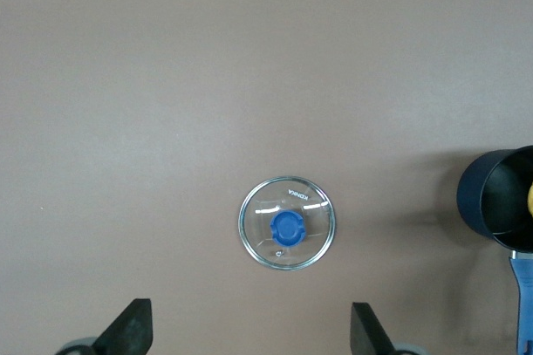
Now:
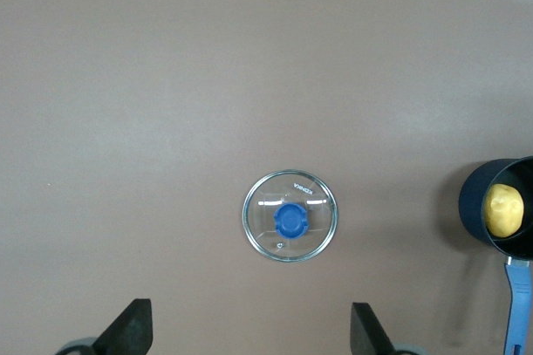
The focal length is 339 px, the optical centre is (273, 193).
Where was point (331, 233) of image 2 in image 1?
[330, 237]
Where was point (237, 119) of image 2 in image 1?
[226, 128]
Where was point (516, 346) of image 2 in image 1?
[529, 342]
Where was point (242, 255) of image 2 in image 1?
[242, 265]
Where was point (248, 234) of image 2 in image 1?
[245, 244]
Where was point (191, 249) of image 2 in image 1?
[189, 264]
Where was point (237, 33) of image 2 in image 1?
[220, 42]
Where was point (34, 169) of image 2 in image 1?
[26, 193]
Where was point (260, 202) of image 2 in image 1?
[257, 211]
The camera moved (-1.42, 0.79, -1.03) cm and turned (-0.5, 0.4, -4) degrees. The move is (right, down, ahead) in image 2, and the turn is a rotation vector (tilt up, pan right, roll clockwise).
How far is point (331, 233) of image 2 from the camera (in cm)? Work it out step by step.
In image 1: (330, 237)
Lens distortion: small
Without the rotation = (330, 237) rotated by (0.5, -0.4, 4) degrees = (324, 238)
Disparity in x = 324 - 331 = -7 px, too small to triangulate
Depth by eye ~ 62.1 cm
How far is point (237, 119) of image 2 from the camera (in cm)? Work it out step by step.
In image 1: (226, 128)
Lens distortion: small
Without the rotation = (226, 128) rotated by (0.5, -0.4, 4) degrees = (228, 122)
Disparity in x = 228 - 237 = -9 px, too small to triangulate
Depth by eye ~ 60.7 cm
